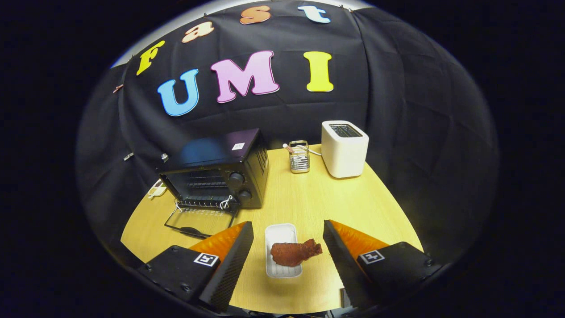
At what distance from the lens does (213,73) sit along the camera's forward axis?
0.628m

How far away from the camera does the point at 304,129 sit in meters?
0.840

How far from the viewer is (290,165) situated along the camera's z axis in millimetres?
589

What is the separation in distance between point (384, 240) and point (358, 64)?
1.018 metres

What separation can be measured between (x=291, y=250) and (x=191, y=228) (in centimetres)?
30.7

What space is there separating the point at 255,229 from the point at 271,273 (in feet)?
0.487

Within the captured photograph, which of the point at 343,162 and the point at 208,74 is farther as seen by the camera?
the point at 208,74

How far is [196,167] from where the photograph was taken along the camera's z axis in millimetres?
324

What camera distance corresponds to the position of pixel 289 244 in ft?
0.757

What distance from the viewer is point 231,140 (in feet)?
1.438

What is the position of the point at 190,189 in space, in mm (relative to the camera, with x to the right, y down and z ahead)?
(-362, 131, 482)

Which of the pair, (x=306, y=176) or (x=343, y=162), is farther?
(x=306, y=176)

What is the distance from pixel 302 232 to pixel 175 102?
1018 millimetres

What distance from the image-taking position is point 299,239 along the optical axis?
29.6cm

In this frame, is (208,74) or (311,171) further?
(208,74)

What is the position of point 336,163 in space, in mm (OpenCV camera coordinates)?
(173, 16, 446)

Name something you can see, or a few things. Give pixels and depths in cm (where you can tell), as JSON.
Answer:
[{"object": "white pop-up toaster", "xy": [344, 148], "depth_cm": 40.7}, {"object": "wooden table", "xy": [309, 199], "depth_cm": 41.1}, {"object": "small wire holder", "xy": [299, 157]}, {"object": "black toaster oven", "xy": [220, 169], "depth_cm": 32.7}, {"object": "small white tray", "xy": [281, 234], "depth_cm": 29.4}]

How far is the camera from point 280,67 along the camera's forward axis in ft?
2.125
